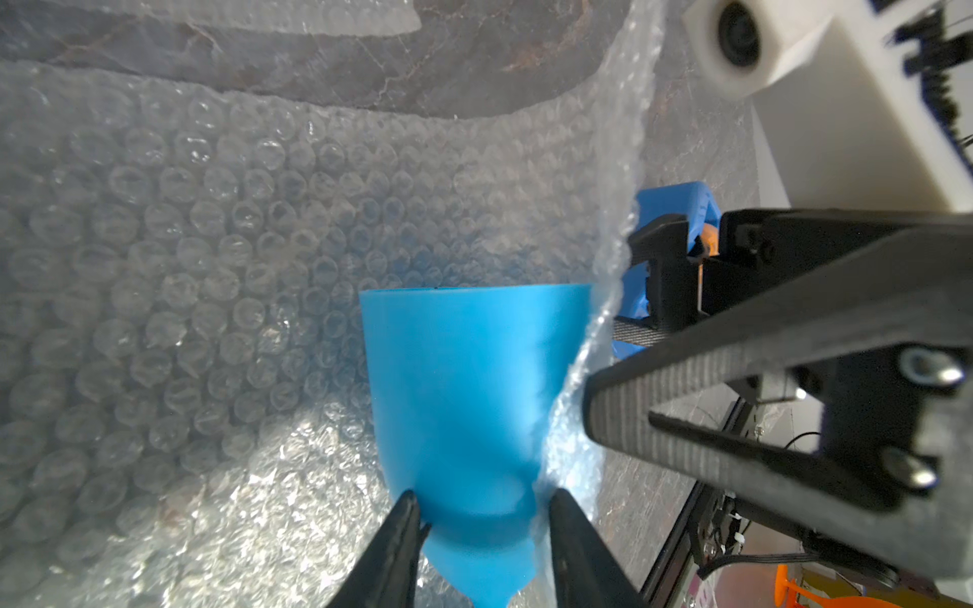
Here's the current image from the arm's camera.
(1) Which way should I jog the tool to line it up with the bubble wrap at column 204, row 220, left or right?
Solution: That's left.
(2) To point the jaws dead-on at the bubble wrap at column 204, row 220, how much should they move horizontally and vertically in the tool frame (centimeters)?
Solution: You'd move 8.7 cm to the left and 6.3 cm up.
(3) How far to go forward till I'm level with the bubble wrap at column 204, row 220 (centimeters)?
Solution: Looks like 4.4 cm.
